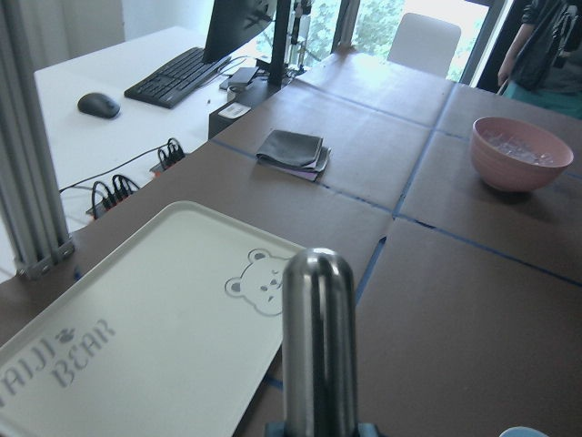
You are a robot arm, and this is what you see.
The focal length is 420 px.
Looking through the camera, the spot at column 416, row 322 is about 0.552 meters away.
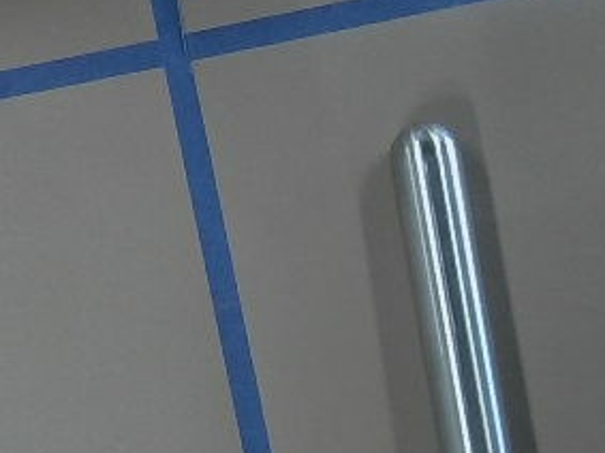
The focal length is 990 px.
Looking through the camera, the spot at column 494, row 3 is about 0.364 meters away.
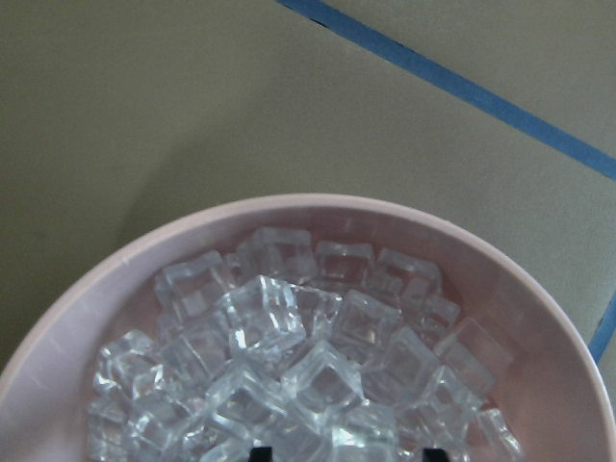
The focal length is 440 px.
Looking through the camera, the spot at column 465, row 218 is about 0.232 meters away.
